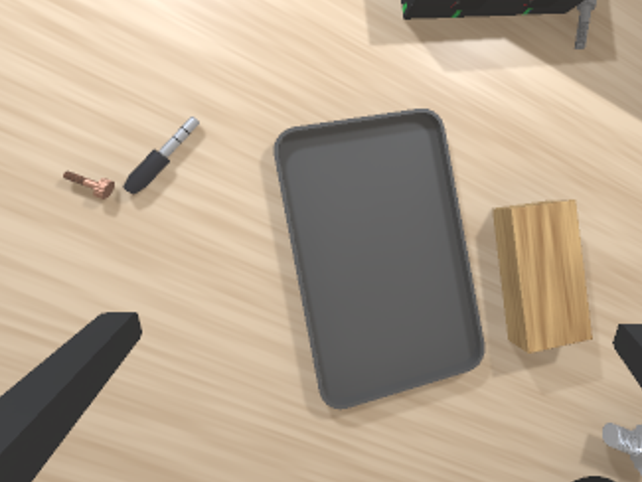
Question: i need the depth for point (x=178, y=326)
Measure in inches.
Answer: 10.6 inches

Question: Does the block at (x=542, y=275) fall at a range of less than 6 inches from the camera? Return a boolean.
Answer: false

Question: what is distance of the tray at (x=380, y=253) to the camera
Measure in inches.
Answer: 10.6 inches

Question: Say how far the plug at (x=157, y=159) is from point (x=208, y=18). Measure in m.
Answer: 0.096 metres

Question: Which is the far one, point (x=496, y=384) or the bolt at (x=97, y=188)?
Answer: point (x=496, y=384)

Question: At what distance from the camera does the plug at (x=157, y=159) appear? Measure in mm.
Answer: 247 millimetres

